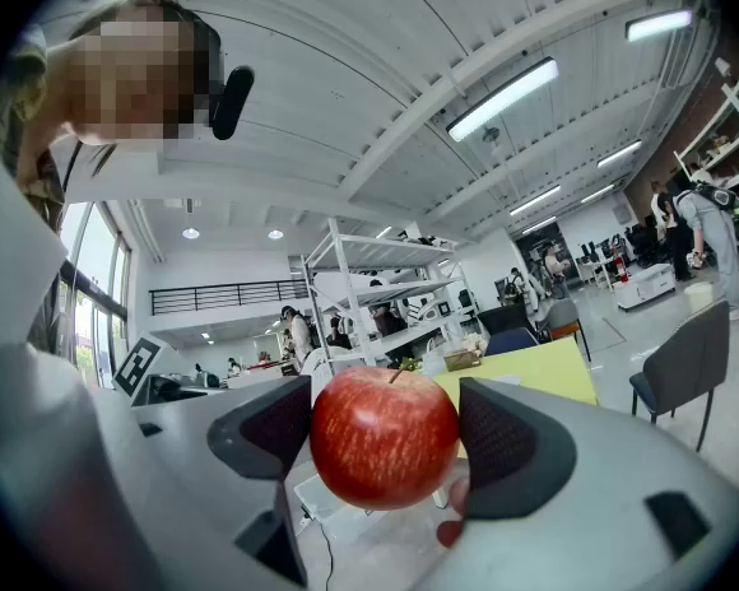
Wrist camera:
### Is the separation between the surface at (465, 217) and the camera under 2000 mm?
No

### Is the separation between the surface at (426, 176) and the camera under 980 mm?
No

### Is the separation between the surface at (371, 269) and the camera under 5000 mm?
Yes

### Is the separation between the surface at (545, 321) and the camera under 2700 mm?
Yes

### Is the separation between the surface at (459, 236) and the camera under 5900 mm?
Yes

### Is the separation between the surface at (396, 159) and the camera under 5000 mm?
Yes

